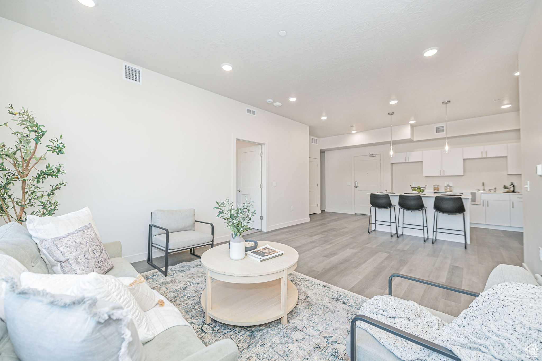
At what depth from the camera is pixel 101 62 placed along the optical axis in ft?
9.66

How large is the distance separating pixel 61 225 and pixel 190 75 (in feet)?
8.98

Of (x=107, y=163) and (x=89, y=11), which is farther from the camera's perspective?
(x=107, y=163)

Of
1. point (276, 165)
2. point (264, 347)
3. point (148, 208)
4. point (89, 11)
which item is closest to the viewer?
point (264, 347)

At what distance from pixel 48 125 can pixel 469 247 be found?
21.6 ft

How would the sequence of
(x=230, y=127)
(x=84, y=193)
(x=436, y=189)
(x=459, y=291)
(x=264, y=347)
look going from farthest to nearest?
(x=436, y=189)
(x=230, y=127)
(x=84, y=193)
(x=264, y=347)
(x=459, y=291)

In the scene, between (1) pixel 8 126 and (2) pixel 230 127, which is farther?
(2) pixel 230 127

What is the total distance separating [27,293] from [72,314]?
0.16 m

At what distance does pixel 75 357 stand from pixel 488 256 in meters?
4.94

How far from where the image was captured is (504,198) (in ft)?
17.1

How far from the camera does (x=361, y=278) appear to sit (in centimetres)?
273

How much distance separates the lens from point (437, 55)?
2914 millimetres

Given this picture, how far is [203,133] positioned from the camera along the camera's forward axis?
13.1 feet

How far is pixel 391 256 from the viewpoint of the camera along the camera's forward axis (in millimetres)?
3516

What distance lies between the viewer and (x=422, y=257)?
3.49 m

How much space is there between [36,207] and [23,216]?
0.15 m

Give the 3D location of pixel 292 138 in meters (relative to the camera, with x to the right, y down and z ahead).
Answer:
(0.57, -1.12, 5.89)

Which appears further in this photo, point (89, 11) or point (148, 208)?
point (148, 208)

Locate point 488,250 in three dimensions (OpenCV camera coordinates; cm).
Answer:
(371, 120, 379)

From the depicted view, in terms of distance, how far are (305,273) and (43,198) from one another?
322 cm

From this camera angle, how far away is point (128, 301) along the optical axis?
3.29ft

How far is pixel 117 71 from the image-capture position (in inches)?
121

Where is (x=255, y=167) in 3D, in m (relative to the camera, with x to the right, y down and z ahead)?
(-0.36, -0.30, 5.32)
